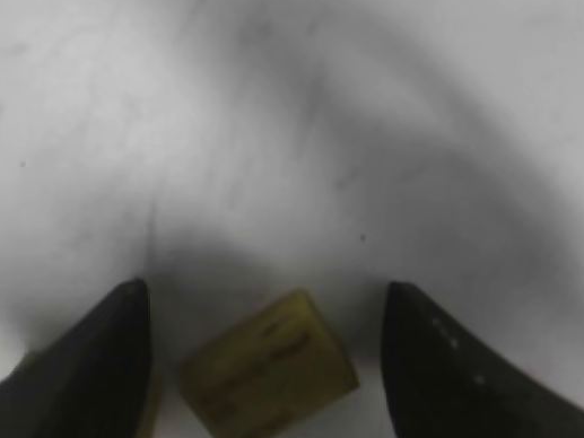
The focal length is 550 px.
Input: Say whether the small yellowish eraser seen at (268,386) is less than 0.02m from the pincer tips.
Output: yes
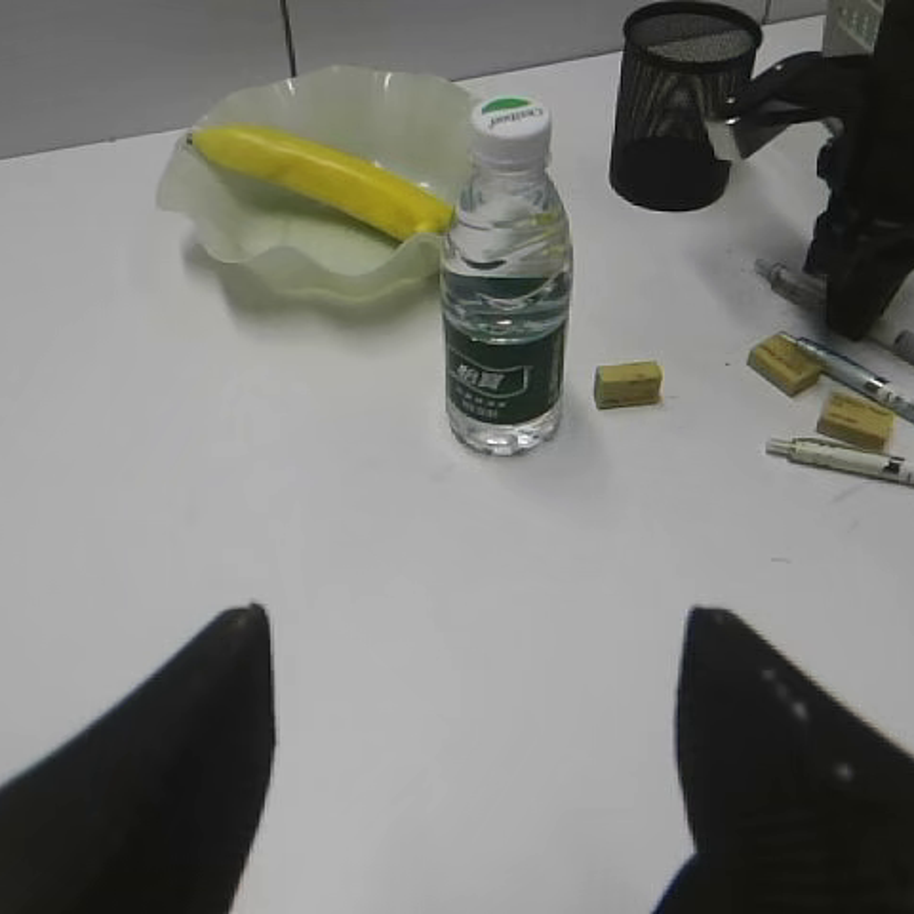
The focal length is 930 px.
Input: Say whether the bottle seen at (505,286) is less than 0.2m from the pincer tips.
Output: no
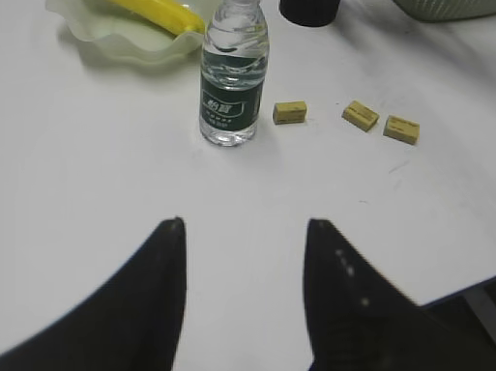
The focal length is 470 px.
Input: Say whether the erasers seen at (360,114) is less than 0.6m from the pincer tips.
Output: yes
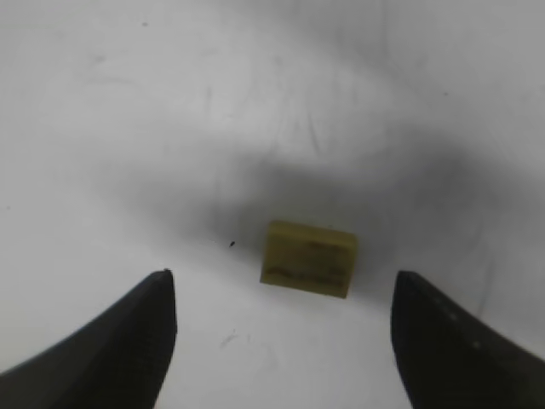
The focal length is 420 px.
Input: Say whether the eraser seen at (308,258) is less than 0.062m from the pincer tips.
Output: yes
